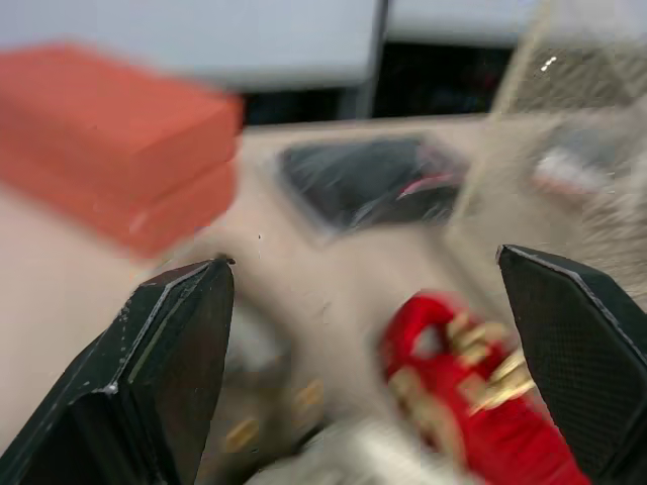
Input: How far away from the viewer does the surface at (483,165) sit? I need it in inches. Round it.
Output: 11
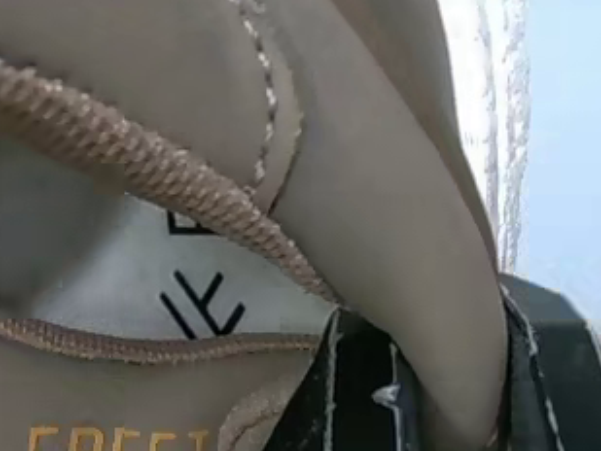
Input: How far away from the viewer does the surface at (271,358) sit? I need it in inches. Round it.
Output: 4
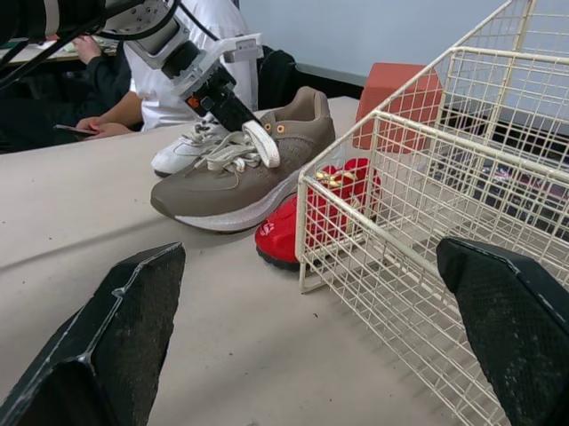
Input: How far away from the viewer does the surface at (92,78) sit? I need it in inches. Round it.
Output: 47
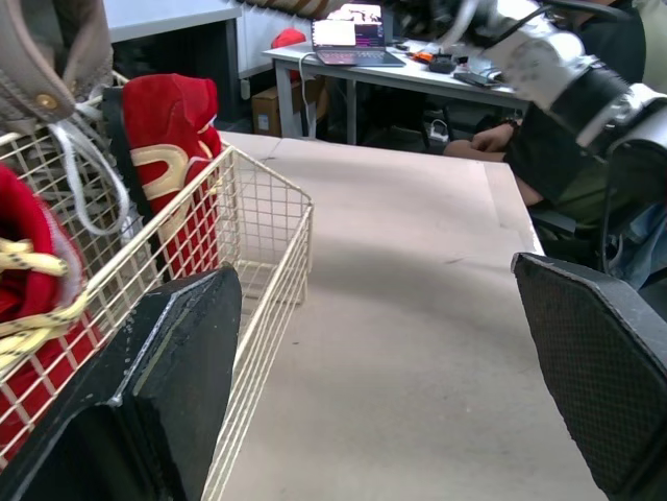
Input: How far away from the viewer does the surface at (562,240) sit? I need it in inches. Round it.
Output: 35
